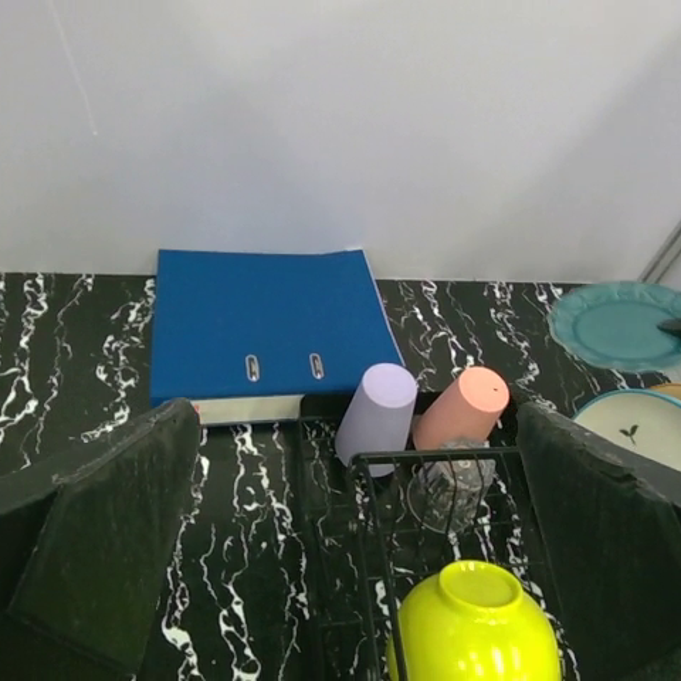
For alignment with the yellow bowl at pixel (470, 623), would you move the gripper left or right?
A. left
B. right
B
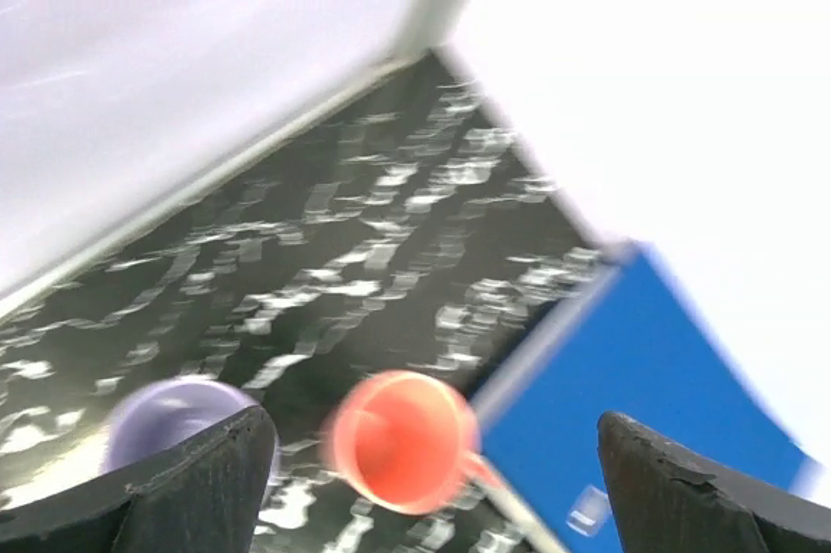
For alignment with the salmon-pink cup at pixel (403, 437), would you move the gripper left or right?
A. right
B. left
B
